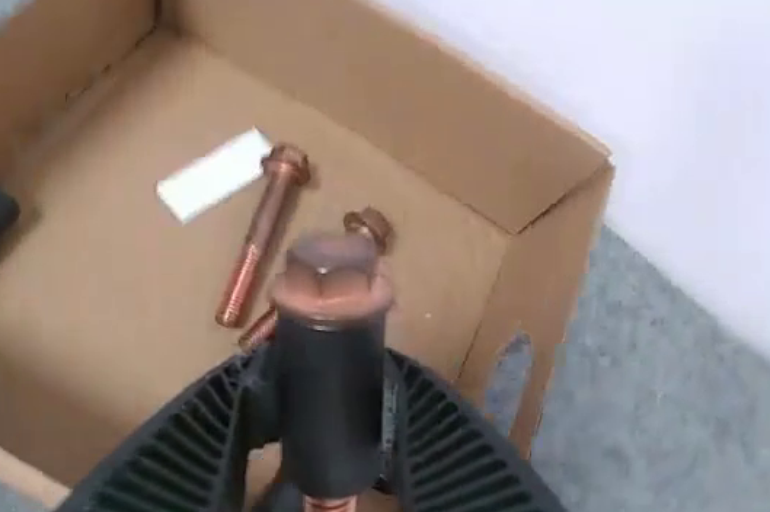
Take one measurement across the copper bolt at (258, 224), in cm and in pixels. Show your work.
Physical size ≈ 7.2 cm
Edge pixels: (215, 315), (296, 147)
Size in pixels = sqrt((296 - 215)^2 + (315 - 147)^2) = 187 px
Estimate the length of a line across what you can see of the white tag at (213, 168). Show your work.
Physical size ≈ 1.8 cm
Edge pixels: (205, 155), (229, 193)
Size in pixels = sqrt((229 - 205)^2 + (193 - 155)^2) = 45 px
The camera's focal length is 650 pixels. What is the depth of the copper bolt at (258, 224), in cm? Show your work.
Distance = focal length * physical size / size in pixels = 650 * 7.2 / 187 = 25.0 cm
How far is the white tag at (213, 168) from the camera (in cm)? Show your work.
Distance = focal length * physical size / size in pixels = 650 * 1.8 / 45 = 26.0 cm
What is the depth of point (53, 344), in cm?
21.5
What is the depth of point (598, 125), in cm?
29.3
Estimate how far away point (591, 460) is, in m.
0.27
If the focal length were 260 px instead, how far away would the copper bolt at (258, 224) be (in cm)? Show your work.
Distance = focal length * physical size / size in pixels = 260 * 7.2 / 187 = 10.0 cm
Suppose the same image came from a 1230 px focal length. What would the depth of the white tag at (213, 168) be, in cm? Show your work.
Distance = focal length * physical size / size in pixels = 1230 * 1.8 / 45 = 49.2 cm
